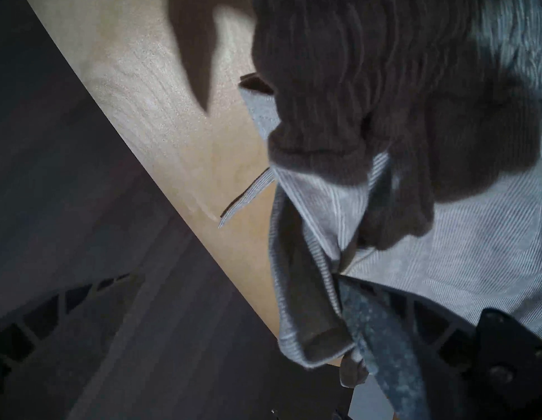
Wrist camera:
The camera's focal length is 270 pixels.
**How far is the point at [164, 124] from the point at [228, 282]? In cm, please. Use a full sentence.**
The segment joining the point at [164, 124] and the point at [228, 282] has a length of 121.8 centimetres.

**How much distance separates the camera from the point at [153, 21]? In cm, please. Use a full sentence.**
The distance between the lens and the point at [153, 21] is 13.3 centimetres.

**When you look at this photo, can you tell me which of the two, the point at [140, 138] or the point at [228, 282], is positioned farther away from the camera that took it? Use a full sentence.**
Of the point at [140, 138] and the point at [228, 282], the more remote from the camera is the point at [228, 282].

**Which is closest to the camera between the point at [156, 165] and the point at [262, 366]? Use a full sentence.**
The nearer to the camera, of the point at [156, 165] and the point at [262, 366], is the point at [156, 165].

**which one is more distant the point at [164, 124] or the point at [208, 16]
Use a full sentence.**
In this photo, of the point at [164, 124] and the point at [208, 16], the more distant one is the point at [164, 124].

